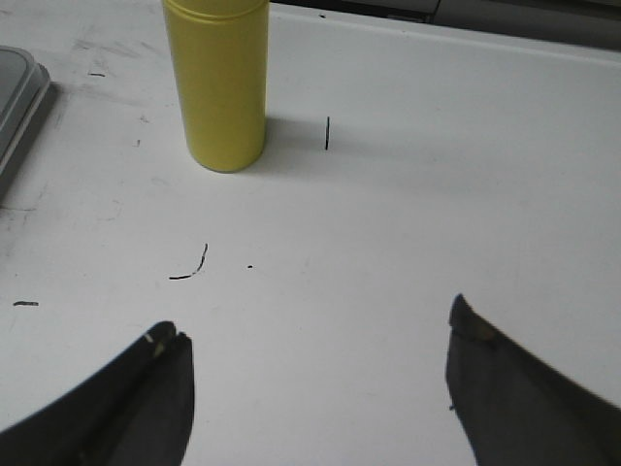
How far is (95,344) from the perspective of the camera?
0.312m

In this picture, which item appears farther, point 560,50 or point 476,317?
point 560,50

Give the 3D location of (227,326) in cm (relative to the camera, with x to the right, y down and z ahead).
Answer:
(-5.5, 7.2, 32.8)

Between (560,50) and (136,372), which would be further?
(560,50)

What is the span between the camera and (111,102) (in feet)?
1.359

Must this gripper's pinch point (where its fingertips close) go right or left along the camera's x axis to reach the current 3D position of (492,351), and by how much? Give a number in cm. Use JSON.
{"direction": "right", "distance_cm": 3.2}

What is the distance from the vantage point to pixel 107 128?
1.312 ft

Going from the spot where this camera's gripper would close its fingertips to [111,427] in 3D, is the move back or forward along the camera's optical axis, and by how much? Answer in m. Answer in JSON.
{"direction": "back", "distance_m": 0.041}

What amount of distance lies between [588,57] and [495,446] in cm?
54.9

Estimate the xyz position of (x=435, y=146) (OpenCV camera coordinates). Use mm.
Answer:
(115, -68, 433)

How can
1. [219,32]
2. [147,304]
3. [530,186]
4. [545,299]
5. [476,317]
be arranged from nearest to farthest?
[476,317] → [219,32] → [147,304] → [545,299] → [530,186]

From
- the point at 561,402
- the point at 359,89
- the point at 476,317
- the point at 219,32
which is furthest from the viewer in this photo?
the point at 359,89

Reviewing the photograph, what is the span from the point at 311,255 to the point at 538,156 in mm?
238

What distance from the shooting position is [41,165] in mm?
374

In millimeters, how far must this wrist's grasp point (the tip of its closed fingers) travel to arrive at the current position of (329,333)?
223

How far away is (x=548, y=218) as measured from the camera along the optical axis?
40.6cm

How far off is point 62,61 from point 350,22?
283 mm

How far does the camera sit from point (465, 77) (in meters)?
0.483

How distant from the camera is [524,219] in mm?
403

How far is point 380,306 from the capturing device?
34.9 cm

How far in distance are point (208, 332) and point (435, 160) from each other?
0.243 metres

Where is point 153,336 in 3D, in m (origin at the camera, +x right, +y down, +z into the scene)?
(-0.033, 0.024, 0.102)

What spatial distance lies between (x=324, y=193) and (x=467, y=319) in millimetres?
292

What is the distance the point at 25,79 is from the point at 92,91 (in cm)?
5.8

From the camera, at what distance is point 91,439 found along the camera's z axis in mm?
69

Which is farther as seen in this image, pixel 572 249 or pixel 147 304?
pixel 572 249

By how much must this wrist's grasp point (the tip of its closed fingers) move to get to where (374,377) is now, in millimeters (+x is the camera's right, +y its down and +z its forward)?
(42, 72, 206)
